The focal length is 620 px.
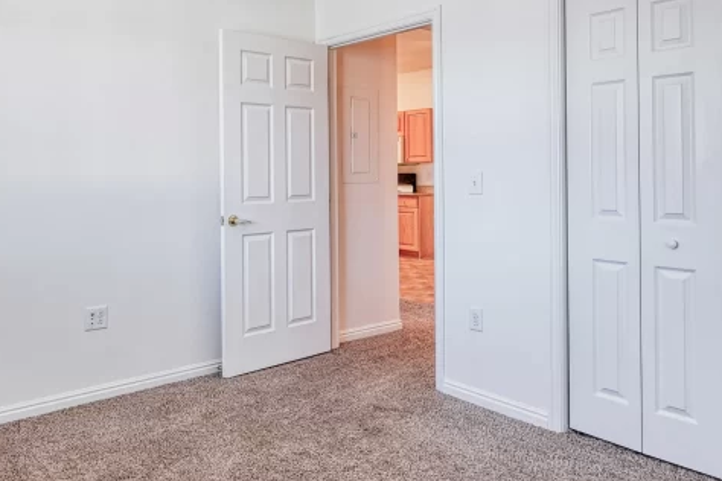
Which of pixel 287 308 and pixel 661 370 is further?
pixel 287 308

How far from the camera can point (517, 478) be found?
8.79ft

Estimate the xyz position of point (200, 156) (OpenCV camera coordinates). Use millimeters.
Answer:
(-964, -505, 3488)

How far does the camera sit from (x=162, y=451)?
2662 millimetres

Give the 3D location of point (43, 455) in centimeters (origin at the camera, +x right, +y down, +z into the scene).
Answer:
(-136, 91, 254)

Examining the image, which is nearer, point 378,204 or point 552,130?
point 552,130

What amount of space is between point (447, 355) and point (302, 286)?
0.97 m

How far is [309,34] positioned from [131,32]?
1.34 m

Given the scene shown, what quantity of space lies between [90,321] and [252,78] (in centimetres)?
165

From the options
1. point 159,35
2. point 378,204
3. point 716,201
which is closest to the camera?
point 716,201

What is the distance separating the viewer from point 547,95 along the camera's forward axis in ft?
9.86

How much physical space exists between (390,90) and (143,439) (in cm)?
301

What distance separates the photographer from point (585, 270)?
10.0 ft

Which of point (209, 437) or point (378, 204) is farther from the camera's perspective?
point (378, 204)

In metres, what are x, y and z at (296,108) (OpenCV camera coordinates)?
(-0.43, -0.84, 3.81)

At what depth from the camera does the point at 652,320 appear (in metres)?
2.89

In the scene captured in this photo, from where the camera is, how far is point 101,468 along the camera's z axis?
8.12 ft

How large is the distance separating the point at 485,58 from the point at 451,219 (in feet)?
2.82

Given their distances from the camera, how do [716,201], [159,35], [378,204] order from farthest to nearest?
[378,204] → [159,35] → [716,201]

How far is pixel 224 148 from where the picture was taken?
342cm

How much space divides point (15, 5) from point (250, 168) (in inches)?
60.8

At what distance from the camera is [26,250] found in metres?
2.80

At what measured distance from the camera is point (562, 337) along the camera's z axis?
3.11 meters
